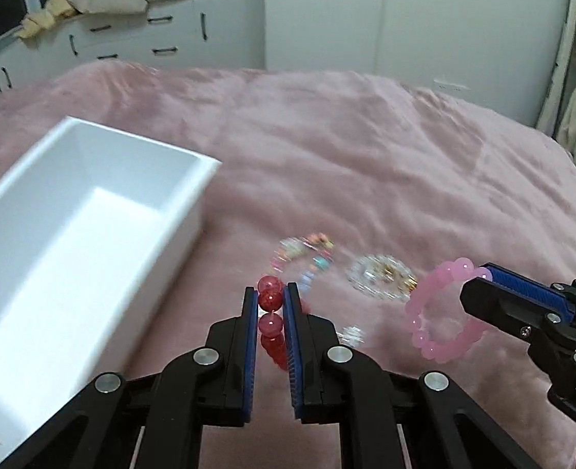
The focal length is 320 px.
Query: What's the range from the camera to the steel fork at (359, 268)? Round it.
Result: I don't see the steel fork anywhere in the frame.
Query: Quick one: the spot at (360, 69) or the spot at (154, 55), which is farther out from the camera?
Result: The spot at (154, 55).
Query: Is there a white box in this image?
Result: Yes.
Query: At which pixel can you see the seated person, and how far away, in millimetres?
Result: I can't answer that: there isn't a seated person in the photo.
